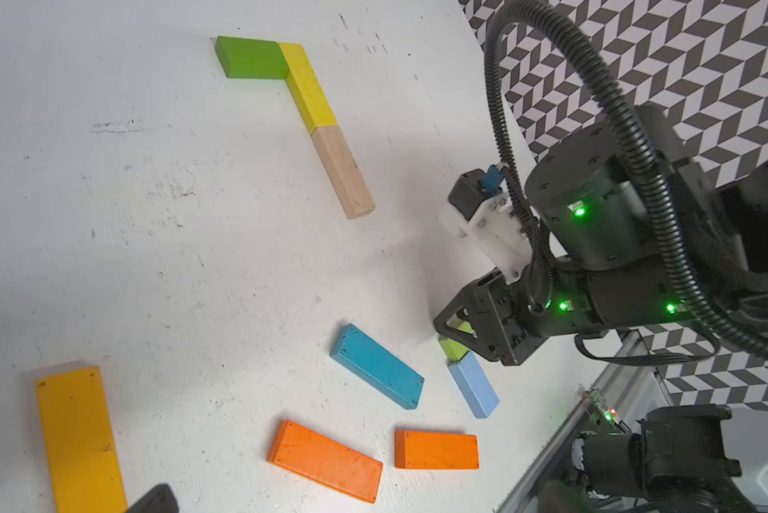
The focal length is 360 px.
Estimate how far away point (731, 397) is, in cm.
55.9
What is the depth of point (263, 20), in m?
0.390
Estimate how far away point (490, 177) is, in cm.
29.4
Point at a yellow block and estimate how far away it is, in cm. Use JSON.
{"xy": [73, 401], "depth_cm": 20.3}
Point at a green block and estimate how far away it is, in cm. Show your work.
Position in the image: (250, 58)
Opposite edges: (218, 56), (286, 62)
Apparent span = √((286 - 218)² + (62 - 56)²) = 68 px
True span ≈ 6.7 cm
Distance from the camera = focal length · true span / apparent span = 360 · 6.7 / 68 = 35.5 cm
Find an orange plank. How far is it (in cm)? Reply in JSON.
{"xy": [304, 452], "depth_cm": 26.4}
